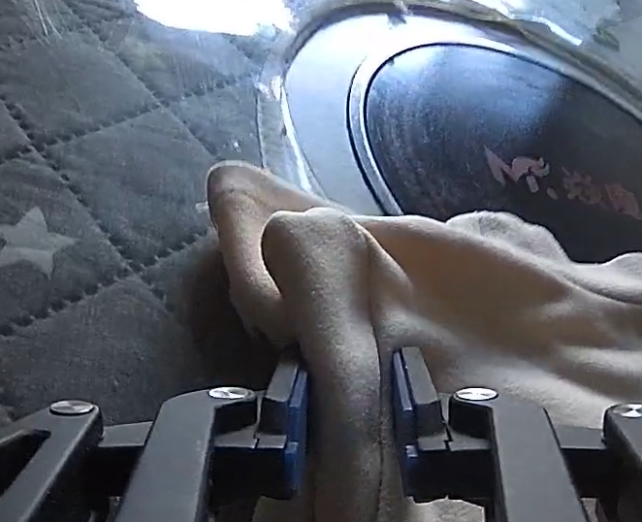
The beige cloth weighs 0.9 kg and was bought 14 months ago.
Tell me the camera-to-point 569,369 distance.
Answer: Roughly 20.6 centimetres
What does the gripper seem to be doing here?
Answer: Picking up a piece of cloth
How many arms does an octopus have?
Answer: An octopus has eight arms.
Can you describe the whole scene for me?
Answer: Two dark gripper fingers are positioned on either side of a fold in a soft beige cloth. Behind it is a dark oval panel with a lighter rim and some pinkish lettering, partly surrounded by clear, shiny plastic. To the left is a grey quilted fabric with stitched lines and a pale star.
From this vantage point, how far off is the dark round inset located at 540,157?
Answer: Roughly 33.2 centimetres
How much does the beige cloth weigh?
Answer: The beige cloth weighs 0.9 kg.
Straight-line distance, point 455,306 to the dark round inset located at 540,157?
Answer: Roughly 16.1 centimetres
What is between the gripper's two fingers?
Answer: A fold of the beige cloth is between the gripper's two fingers.
